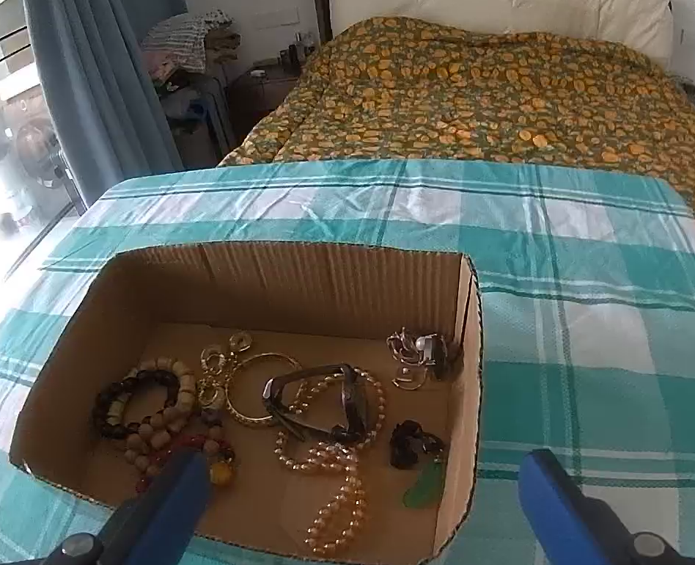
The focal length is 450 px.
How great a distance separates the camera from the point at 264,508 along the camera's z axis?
260 mm

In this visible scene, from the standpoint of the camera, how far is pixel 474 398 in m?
0.221

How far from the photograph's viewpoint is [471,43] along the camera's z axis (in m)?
1.679

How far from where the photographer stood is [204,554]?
0.763 feet

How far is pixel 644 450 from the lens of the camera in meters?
0.247

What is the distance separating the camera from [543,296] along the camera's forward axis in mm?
370

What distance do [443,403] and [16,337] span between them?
0.483 meters

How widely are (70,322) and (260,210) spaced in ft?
0.915

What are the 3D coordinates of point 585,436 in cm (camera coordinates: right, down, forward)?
(16.4, 10.3, 26.6)

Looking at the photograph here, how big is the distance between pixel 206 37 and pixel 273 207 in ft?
6.314

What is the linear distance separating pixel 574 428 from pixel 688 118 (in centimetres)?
171.7

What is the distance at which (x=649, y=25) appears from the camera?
1497mm

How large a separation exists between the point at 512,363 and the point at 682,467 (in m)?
0.155

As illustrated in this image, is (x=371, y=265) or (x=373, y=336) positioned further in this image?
(x=373, y=336)

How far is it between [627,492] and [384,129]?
4.262ft

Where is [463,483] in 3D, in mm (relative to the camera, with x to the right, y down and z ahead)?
(56, 96, 195)

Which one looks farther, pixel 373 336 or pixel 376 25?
pixel 376 25

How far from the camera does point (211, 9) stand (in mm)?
2096

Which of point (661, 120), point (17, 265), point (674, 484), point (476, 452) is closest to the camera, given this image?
point (476, 452)

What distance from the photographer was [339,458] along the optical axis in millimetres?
273

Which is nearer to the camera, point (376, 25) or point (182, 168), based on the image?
point (376, 25)

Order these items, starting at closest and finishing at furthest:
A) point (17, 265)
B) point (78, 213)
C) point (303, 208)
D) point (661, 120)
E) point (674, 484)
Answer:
point (674, 484) < point (303, 208) < point (661, 120) < point (17, 265) < point (78, 213)

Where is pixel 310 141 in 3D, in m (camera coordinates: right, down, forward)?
(-0.115, -0.436, 1.351)
